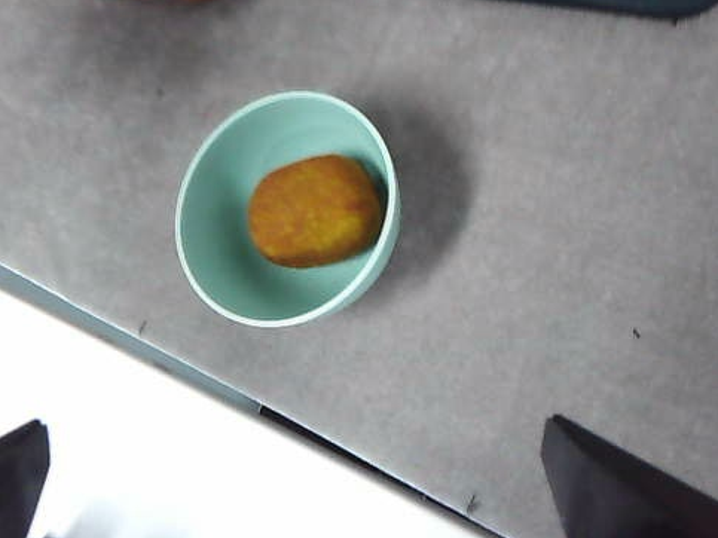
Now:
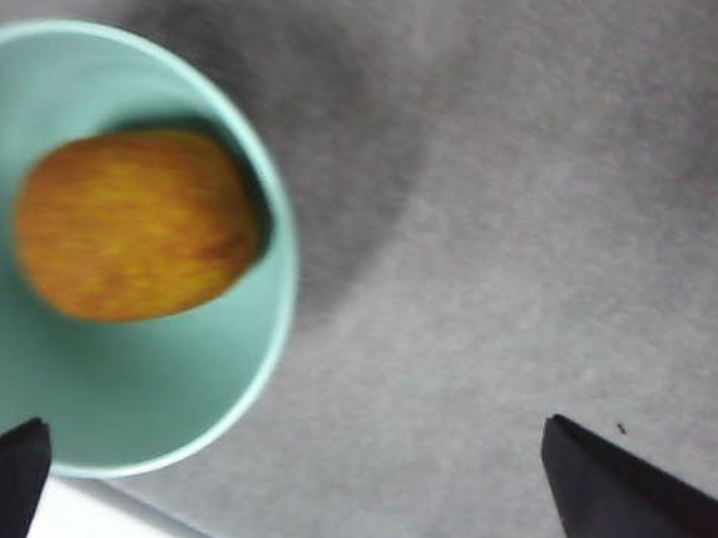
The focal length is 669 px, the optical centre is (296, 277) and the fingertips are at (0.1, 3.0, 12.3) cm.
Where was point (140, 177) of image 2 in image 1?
[319, 167]
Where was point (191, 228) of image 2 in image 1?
[342, 191]
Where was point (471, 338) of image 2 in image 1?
[523, 280]
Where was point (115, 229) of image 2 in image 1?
[303, 193]
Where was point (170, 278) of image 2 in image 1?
[329, 219]
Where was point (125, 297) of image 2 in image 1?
[304, 235]
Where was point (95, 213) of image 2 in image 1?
[294, 186]
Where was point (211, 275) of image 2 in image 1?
[353, 220]
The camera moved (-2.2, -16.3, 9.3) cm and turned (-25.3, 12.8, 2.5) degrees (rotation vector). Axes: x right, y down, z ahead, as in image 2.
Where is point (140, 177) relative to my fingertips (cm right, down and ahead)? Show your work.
Same point in image 1: (319, 167)
Lens distortion: small
With the camera's turn undone = (319, 167) rotated by (25.3, -12.8, -2.5) degrees = (141, -190)
Disparity in y = -190 − 177 = -367 px
Pixels from centre = -190 − 277 = -467 px
Depth = (focal length × move down − pixels from centre × move ahead) / disparity = (669 × (-16.3) − (-467) × 9.3) / (-367) = (-10904.7 − (-4343.1)) / (-367) = -6561.6 / (-367) = 17.9 cm
Right of the camera = (x − centre x) × depth / focal length = (140 − 296) × 17.9 / 669 = -4.2 cm
Down from the camera = (y − centre y) × depth / focal length = (177 − 277) × 17.9 / 669 = -2.7 cm
Offset = (right, down, depth) − fingertips = (-4.2, -2.7, 17.9) − (0.1, 3.0, 12.3) = (-4.3, -5.7, 5.6) cm
Is that point where the fingertips would close? no
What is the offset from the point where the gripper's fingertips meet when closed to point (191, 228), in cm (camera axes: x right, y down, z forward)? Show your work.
Same point in image 1: (342, 191)
Lens distortion: small
With the camera's turn undone = (342, 191) rotated by (25.3, -12.8, -2.5) degrees = (172, -155)
Disparity in y = -155 − 228 = -383 px
Pixels from centre = -155 − 277 = -432 px
Depth = (focal length × move down − pixels from centre × move ahead) / disparity = (669 × (-16.3) − (-432) × 9.3) / (-383) = (-10904.7 − (-4017.6)) / (-383) = -6887.1 / (-383) = 18.0 cm
Right of the camera = (x − centre x) × depth / focal length = (191 − 296) × 18.0 / 669 = -2.8 cm
Down from the camera = (y − centre y) × depth / focal length = (228 − 277) × 18.0 / 669 = -1.3 cm
Offset = (right, down, depth) − fingertips = (-2.8, -1.3, 18.0) − (0.1, 3.0, 12.3) = (-2.9, -4.3, 5.7) cm
Is that point where the fingertips would close? no
